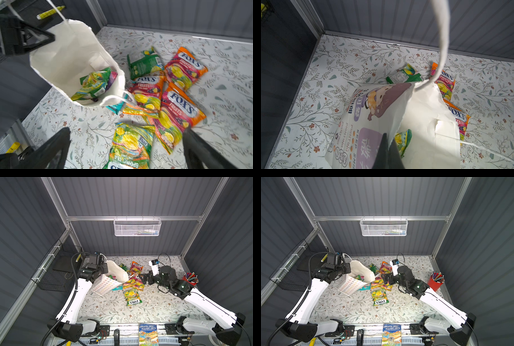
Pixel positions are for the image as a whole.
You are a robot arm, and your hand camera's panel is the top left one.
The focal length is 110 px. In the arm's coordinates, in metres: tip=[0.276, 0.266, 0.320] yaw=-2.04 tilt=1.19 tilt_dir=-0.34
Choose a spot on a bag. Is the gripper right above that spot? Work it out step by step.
Bag: at (67, 53)
Going straight down, the gripper lands at: (159, 159)
Error right in the picture ≈ -0.211 m
Error up in the picture ≈ 0.239 m
Picture right, in the arm's axes = (cos(yaw), sin(yaw)) = (cos(-2.04), sin(-2.04)) = (-0.452, -0.892)
Picture up, in the arm's axes = (-sin(yaw), cos(yaw)) = (0.892, -0.452)
Move = error right × picture right + error up × picture up = -0.211 × (-0.452, -0.892) + 0.239 × (0.892, -0.452) = (0.309, 0.080) m
Target = tip + move = (0.276, 0.266) + (0.309, 0.080) = (0.585, 0.346) m
Length of the move = √(0.309² + 0.080²) = 0.319 m
Lined up (within 0.02 m)? 0.319 ≥ 0.02, so no
